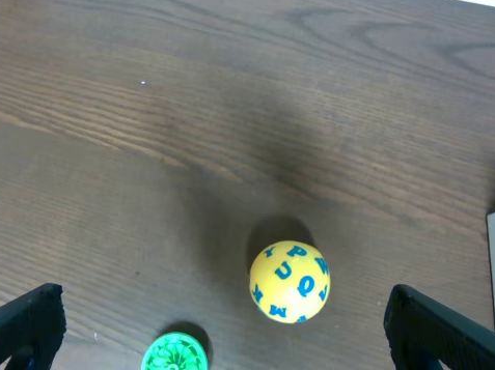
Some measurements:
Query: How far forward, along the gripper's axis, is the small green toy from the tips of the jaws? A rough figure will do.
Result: approx. 108 millimetres
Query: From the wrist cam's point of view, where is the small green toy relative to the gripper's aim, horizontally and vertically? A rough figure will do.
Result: left 35 millimetres, down 164 millimetres
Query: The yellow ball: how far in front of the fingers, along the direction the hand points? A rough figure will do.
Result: approx. 122 millimetres
